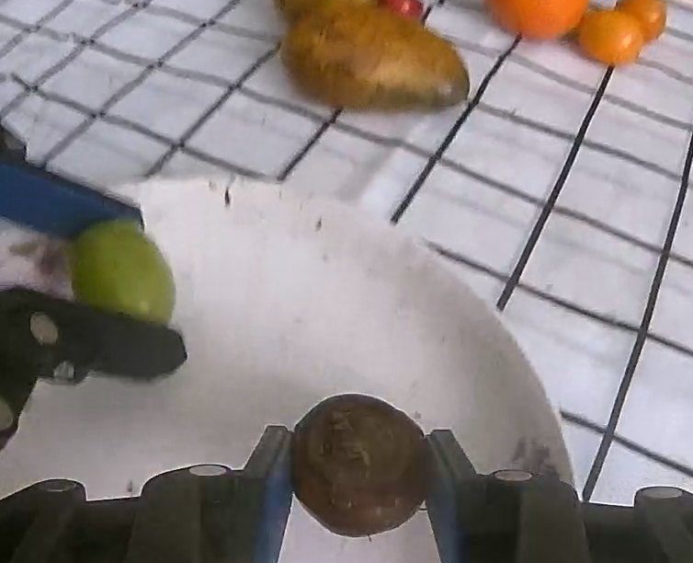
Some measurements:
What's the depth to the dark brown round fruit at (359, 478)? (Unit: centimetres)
~12.8 cm
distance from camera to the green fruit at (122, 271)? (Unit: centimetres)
~16.9 cm
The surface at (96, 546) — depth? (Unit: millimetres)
~82 mm
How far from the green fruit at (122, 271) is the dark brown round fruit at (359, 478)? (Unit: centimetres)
~8.2 cm
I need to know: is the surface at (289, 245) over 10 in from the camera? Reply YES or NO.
NO
